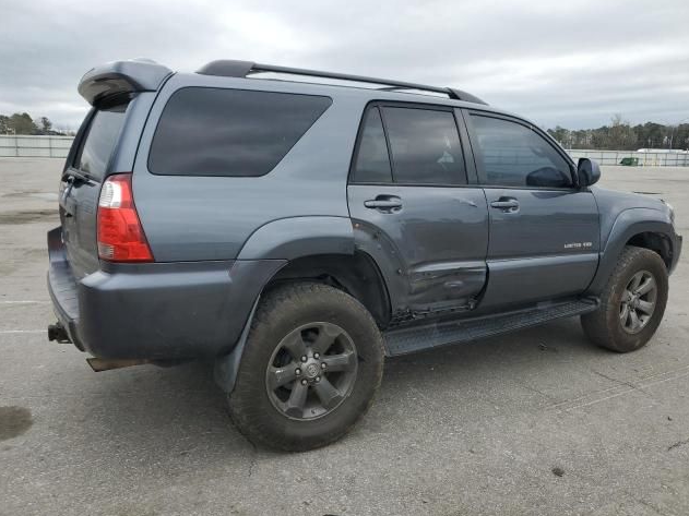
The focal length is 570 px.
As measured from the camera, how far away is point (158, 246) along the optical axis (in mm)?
2500

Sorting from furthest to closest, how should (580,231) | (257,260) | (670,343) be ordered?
1. (670,343)
2. (580,231)
3. (257,260)

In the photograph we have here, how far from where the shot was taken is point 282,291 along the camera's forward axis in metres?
2.89

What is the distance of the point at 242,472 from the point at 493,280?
1900 mm

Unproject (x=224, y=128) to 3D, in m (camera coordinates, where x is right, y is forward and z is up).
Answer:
(-0.58, 2.76, 0.63)

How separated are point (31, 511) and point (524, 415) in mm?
2608

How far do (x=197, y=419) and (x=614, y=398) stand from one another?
8.59 ft

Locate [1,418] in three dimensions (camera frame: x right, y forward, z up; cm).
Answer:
(-196, 325, -92)

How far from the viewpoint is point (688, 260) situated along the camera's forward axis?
8.46m

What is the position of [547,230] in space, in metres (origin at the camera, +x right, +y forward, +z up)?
(1.38, 3.87, 0.19)

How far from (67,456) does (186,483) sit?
69 cm

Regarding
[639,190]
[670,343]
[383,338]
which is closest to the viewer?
[383,338]

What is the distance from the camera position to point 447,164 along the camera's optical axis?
3.51 metres

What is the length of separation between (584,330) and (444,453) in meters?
2.20

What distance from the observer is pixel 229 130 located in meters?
2.77

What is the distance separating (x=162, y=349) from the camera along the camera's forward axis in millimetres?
2596

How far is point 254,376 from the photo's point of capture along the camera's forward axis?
273 cm

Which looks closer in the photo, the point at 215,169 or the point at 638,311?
the point at 215,169

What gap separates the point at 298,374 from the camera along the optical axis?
2.90 m

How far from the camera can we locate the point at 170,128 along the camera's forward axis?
2632 mm

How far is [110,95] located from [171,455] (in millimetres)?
1928

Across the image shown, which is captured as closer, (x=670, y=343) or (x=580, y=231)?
(x=580, y=231)

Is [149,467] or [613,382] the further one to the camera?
[613,382]
